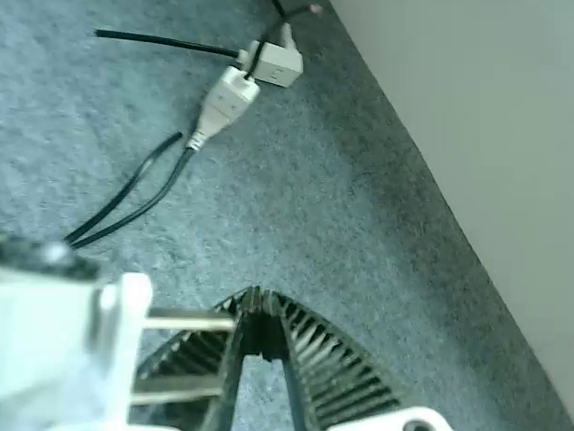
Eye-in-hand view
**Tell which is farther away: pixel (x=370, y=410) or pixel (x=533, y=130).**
pixel (x=533, y=130)

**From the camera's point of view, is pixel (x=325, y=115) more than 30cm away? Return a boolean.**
True

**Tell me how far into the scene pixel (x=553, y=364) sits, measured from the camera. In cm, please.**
48.2

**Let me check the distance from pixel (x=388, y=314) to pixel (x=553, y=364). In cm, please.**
24.1

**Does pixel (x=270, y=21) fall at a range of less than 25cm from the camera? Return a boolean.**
False

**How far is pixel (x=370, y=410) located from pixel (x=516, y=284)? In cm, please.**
45.3

